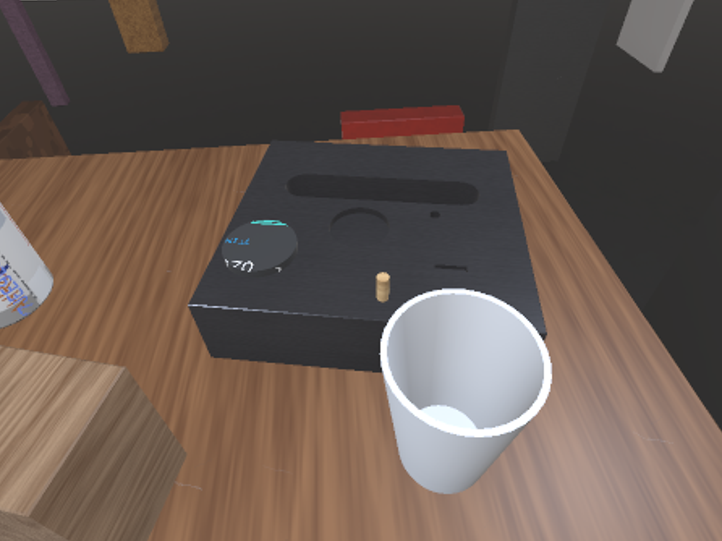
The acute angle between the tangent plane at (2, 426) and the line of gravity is 90°.
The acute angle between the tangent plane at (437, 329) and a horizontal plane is 83°.
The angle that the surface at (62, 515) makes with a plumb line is 0°.
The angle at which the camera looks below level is 47°.
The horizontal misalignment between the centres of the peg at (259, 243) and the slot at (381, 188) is 0.11 metres.
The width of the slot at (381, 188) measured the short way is 0.03 metres.
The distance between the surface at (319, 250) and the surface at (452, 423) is 0.14 metres.
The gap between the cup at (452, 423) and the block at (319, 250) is 0.01 metres.
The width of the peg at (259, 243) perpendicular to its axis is 0.05 metres.
